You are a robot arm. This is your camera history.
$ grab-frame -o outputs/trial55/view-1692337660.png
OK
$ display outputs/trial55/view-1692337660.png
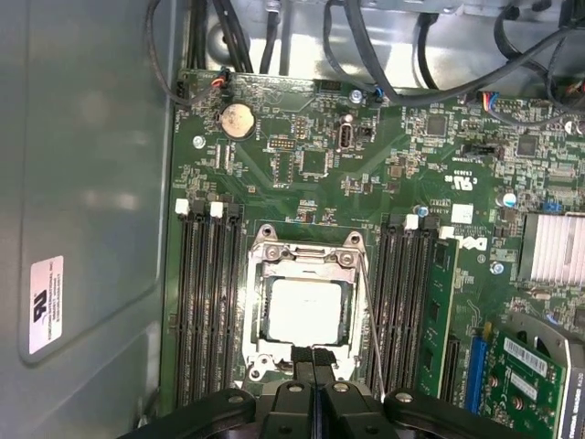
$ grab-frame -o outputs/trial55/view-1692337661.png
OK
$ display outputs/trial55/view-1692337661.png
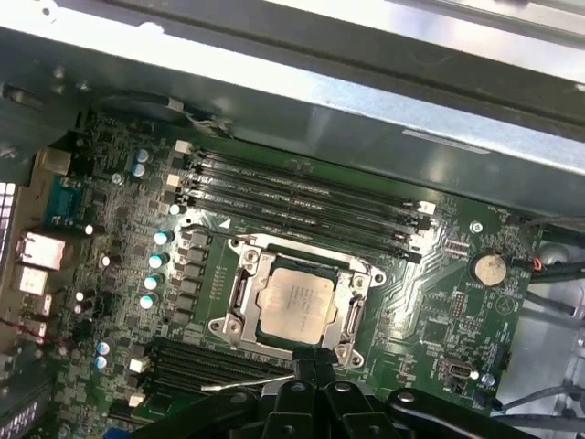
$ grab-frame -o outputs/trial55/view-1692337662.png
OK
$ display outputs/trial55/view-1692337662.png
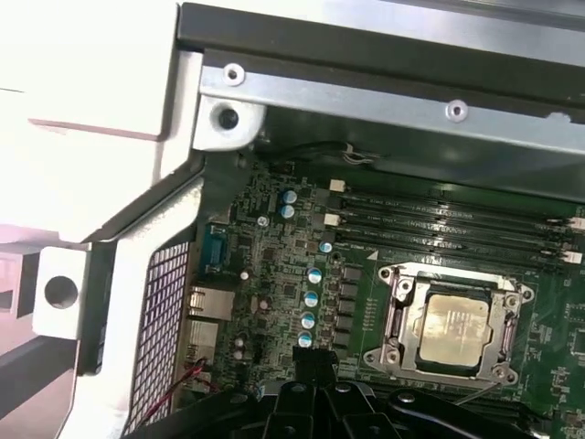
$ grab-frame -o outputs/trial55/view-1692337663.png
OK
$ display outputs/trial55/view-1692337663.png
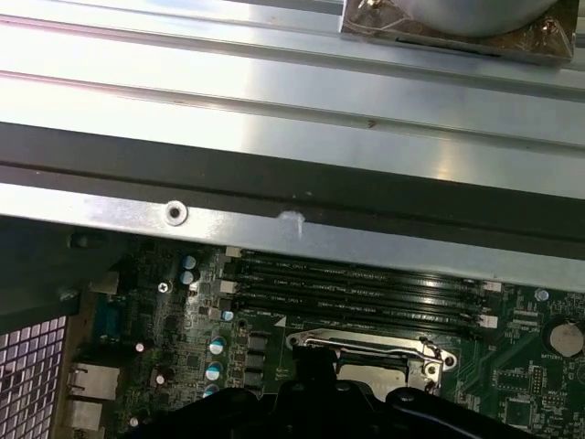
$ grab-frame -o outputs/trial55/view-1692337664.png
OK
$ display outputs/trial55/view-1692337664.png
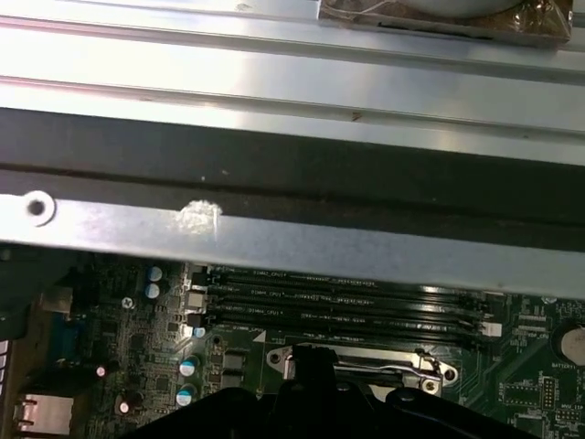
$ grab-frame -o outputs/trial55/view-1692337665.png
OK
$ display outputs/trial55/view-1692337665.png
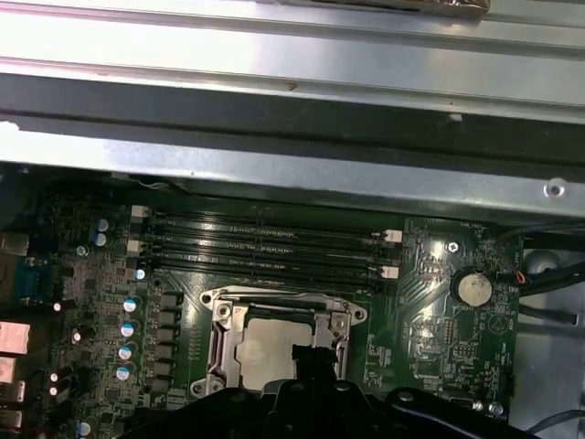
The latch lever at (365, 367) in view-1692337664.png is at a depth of 7.5 inches.
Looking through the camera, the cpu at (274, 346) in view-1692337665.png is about 8.4 inches away.
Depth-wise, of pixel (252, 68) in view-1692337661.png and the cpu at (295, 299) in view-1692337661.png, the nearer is pixel (252, 68) in view-1692337661.png.
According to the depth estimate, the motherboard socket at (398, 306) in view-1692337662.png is 9.1 inches from the camera.
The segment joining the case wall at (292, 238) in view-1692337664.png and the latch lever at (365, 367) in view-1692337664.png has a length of 6.5 inches.
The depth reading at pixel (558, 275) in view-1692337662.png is 9.2 inches.
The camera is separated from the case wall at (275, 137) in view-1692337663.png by 9.6 inches.
